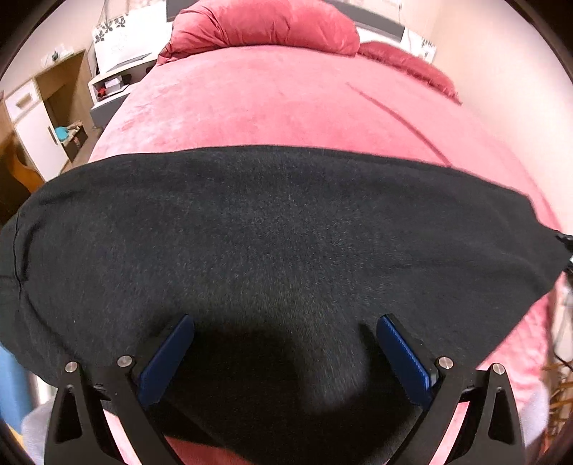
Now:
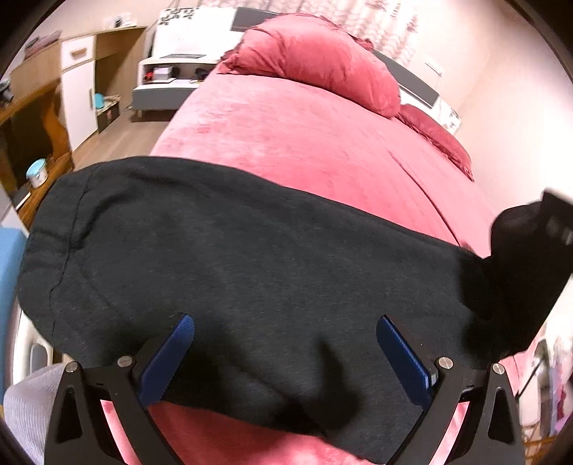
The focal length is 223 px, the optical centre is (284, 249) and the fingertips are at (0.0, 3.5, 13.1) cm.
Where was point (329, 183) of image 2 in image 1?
[252, 129]
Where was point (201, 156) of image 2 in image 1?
[120, 153]
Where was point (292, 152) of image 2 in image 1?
[213, 112]
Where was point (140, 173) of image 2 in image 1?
[46, 198]
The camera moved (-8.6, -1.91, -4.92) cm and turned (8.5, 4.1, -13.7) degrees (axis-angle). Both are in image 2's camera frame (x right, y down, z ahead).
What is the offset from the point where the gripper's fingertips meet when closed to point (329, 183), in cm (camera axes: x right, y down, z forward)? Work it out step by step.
Match in image 1: (252, 129)
Lens distortion: large, but it has little effect on this depth
Without the rotation = (252, 129) rotated by (-8.5, -4.1, 13.7) degrees = (262, 162)
Parallax in x = 262 - 329 = -67 px
Pixels from centre = 262 - 284 = -22 px
Depth = (focal length · move right - pixels from centre · move ahead) / parallax = (223 · (-8.6) - (-22) · (-4.92)) / (-67) = (-1917.8 - 108.24) / (-67) = -2026.04 / (-67) = 30.2 cm
Right of the camera ≈ 6.4 cm
Down from the camera ≈ -9.4 cm
Offset = (right, down, depth) - fingertips = (6.4, -9.4, 30.2) - (0.0, 3.5, 13.1) = (6.4, -12.9, 17.1) cm
Would the fingertips close on that exact spot? no
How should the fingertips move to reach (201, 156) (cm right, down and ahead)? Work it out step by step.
Match in image 1: (120, 153)
Lens distortion: too large to triangulate
Estimated depth ≈ 26.6 cm
Right of the camera ≈ -11.2 cm
Down from the camera ≈ -12.4 cm
Offset = (right, down, depth) - fingertips = (-11.2, -12.4, 26.6) - (0.0, 3.5, 13.1) = (-11.2, -15.9, 13.5) cm
Would the fingertips close on that exact spot? no
